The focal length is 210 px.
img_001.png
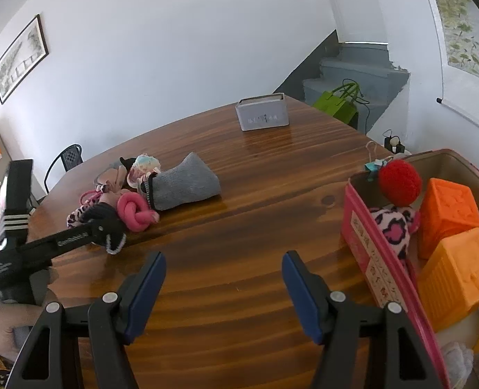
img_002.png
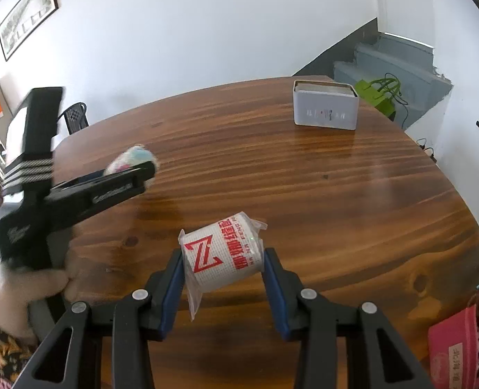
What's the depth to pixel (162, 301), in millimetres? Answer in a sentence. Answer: From the viewpoint of this photo, pixel (162, 301) is 74 millimeters away.
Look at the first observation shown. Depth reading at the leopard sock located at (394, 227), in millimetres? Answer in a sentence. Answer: The leopard sock located at (394, 227) appears at a camera distance of 128 millimeters.
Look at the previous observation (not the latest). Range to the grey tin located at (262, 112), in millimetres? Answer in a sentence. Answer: The grey tin located at (262, 112) is at a depth of 427 millimeters.
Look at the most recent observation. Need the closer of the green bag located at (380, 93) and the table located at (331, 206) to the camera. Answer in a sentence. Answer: Comparing how far the green bag located at (380, 93) and the table located at (331, 206) are from the camera, the nearer is the table.
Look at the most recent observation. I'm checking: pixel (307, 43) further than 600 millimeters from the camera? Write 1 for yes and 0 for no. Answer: 1
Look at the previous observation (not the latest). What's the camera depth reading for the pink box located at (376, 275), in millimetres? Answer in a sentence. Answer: The distance between the lens and the pink box located at (376, 275) is 121 millimeters.
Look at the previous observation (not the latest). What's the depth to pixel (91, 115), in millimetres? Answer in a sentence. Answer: The depth of pixel (91, 115) is 1641 millimeters.
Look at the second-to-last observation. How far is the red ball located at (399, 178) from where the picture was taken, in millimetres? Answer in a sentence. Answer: The depth of the red ball located at (399, 178) is 135 millimeters.
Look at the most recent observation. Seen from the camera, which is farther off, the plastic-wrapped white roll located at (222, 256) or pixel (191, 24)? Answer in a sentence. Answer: Between the plastic-wrapped white roll located at (222, 256) and pixel (191, 24), the object deeper in the scene is pixel (191, 24).
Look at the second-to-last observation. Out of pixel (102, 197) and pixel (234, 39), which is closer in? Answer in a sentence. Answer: Between pixel (102, 197) and pixel (234, 39), the one closer to the camera is pixel (102, 197).
